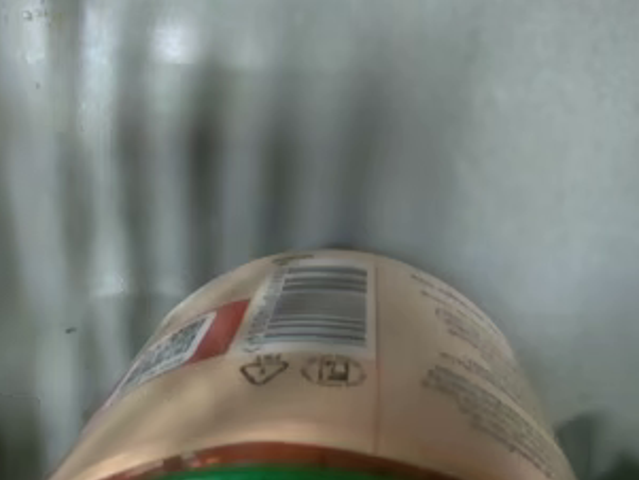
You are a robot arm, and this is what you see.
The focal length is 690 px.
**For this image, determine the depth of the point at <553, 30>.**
100 mm

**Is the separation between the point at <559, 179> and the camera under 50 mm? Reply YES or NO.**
NO

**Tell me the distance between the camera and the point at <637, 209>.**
106 mm

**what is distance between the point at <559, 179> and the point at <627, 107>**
14 mm

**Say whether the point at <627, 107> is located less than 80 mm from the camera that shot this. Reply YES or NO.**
NO

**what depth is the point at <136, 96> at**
108 mm

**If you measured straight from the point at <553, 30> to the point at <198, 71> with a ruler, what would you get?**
53 mm

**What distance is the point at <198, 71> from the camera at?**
106 mm

